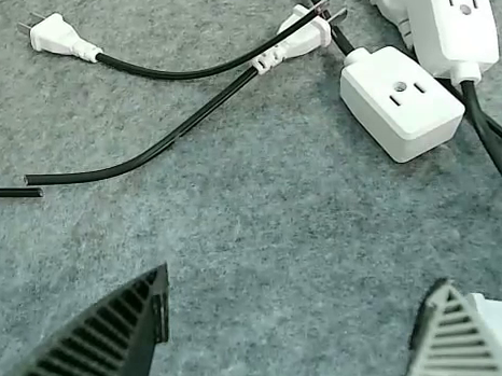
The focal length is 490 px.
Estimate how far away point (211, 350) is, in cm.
18.9
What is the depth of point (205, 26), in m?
0.268
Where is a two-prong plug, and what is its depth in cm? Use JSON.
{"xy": [52, 35], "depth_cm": 27.2}
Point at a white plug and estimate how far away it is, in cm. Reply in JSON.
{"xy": [312, 36], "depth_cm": 23.0}
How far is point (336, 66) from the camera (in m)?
0.239
